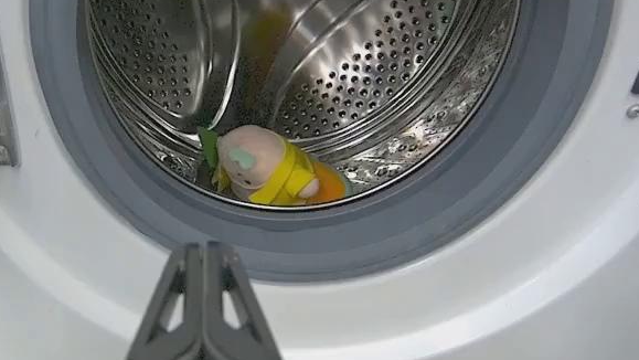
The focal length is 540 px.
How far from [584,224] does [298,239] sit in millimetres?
202

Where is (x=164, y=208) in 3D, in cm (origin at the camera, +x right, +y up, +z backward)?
(-11.3, -2.0, -37.9)

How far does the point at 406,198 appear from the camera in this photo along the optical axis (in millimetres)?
443

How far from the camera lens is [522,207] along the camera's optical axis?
404 millimetres

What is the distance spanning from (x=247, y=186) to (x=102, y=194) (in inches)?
8.16

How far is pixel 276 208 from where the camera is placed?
0.481 m

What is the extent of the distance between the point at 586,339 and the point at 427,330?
0.118 metres

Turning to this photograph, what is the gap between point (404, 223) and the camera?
41.3 centimetres

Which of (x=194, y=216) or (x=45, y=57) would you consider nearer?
(x=45, y=57)

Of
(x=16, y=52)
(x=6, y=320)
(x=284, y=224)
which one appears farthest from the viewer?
(x=284, y=224)

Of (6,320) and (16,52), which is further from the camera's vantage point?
(6,320)

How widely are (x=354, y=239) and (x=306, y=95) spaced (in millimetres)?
308

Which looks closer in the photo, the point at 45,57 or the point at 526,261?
the point at 45,57

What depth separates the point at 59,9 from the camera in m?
0.298

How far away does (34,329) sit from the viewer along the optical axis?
15.08 inches

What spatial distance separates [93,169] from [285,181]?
0.232 m

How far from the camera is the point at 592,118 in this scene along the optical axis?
1.243ft

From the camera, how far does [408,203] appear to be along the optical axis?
1.421 feet

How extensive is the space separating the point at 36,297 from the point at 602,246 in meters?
0.409

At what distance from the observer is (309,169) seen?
56.7 cm

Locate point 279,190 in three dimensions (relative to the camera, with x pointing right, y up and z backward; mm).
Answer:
(-42, -11, -545)

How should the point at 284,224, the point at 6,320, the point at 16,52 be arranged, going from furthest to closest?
the point at 284,224
the point at 6,320
the point at 16,52

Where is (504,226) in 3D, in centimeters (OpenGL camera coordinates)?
(12.8, -3.5, -41.0)
